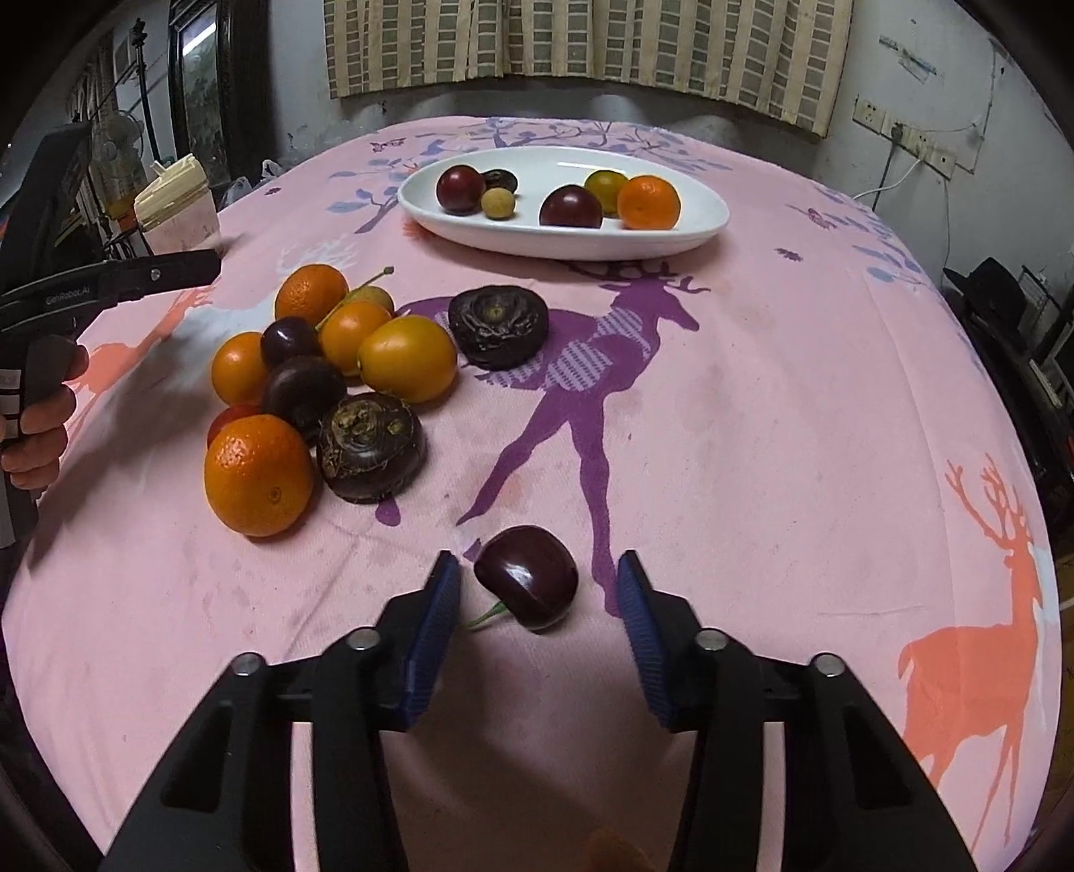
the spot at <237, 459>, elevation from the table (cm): 3
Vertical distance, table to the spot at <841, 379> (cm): 0
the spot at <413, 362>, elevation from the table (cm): 2
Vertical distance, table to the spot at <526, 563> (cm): 2
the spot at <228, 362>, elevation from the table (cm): 3
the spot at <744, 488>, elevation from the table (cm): 0
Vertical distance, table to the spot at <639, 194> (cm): 4
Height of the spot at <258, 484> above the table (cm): 3
